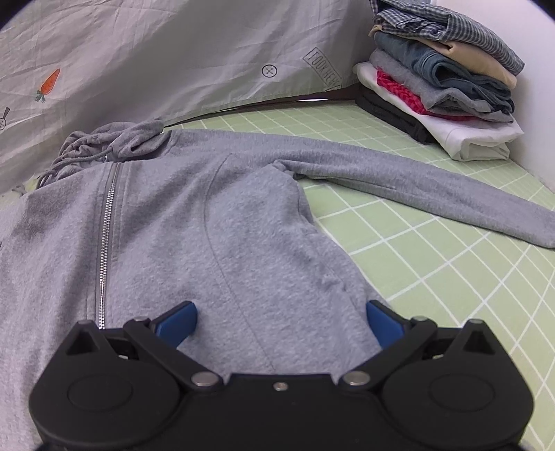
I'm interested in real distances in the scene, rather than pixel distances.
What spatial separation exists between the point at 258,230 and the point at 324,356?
102mm

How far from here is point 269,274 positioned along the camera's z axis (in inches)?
6.43

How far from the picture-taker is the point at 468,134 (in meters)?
0.293

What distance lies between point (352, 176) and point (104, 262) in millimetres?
236

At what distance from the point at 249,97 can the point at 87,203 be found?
0.394 m

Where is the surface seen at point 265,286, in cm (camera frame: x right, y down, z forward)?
(-1.1, 2.8, 15.7)

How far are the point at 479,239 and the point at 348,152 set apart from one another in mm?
172

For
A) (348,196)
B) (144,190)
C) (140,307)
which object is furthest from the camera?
(348,196)

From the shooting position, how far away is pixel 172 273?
0.160 metres

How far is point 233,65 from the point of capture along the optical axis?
1.361ft

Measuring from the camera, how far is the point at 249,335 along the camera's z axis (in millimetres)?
132

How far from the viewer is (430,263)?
7.28 inches

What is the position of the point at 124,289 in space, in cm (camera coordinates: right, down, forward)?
(-10.8, 3.3, 15.1)

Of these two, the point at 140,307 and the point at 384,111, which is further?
the point at 384,111

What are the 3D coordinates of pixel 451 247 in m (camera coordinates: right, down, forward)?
(0.151, 0.006, 0.197)

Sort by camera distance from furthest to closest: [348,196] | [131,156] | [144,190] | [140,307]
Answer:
[131,156], [348,196], [144,190], [140,307]

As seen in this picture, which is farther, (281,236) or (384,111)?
(384,111)

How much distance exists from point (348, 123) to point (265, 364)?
1.412 ft

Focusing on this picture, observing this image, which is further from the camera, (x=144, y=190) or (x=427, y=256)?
(x=144, y=190)

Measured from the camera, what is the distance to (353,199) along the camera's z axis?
245 millimetres

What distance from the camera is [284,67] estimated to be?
16.92 inches

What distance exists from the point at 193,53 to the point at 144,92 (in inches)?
4.69

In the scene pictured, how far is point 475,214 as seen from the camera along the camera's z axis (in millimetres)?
216
